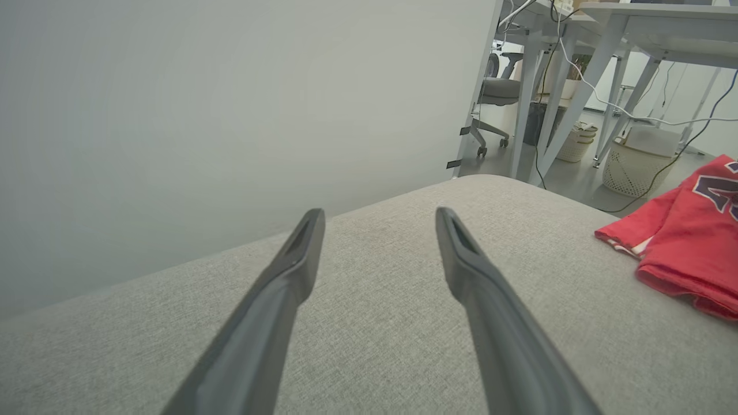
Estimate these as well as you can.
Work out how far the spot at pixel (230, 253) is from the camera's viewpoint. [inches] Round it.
Looks like 11 in.
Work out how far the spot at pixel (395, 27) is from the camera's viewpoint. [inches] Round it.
Looks like 19 in.
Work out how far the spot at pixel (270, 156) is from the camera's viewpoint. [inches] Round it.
Looks like 18 in.
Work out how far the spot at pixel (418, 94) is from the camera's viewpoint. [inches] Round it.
Looks like 24 in.
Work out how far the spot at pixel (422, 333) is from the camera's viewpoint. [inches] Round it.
Looks like 8 in.
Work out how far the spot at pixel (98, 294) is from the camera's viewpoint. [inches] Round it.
Looks like 9 in.
